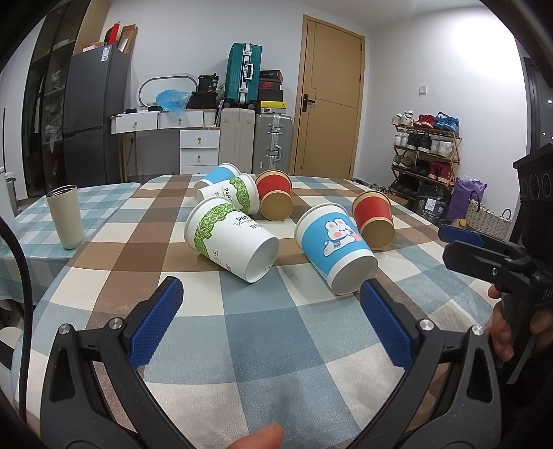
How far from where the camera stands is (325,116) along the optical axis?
2493 millimetres

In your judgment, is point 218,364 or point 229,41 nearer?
point 218,364

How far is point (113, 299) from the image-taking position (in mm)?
154

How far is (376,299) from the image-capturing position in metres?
0.092

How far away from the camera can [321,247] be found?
20.6 centimetres

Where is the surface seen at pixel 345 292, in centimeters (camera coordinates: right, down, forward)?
(7.4, 7.4, 19.9)

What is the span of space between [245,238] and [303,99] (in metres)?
2.637

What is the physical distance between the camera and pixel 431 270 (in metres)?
0.240

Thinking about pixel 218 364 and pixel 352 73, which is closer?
pixel 218 364

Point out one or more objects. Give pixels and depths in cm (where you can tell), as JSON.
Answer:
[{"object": "blue rabbit cup", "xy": [334, 247], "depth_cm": 19.5}, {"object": "grey metal tumbler", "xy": [66, 216]}, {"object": "shoe rack", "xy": [427, 149], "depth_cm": 144.8}, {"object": "red cup", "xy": [373, 221], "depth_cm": 27.0}]

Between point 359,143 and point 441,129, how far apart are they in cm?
161.7

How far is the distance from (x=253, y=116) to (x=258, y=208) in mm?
1637

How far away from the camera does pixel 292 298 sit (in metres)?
0.195

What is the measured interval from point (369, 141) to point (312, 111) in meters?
0.919

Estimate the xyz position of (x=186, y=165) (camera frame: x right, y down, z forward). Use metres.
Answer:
(-0.753, -0.474, 1.722)

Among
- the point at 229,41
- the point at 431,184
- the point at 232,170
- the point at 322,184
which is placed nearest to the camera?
the point at 232,170

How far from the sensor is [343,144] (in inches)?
107.25

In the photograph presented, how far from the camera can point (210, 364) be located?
0.400 ft
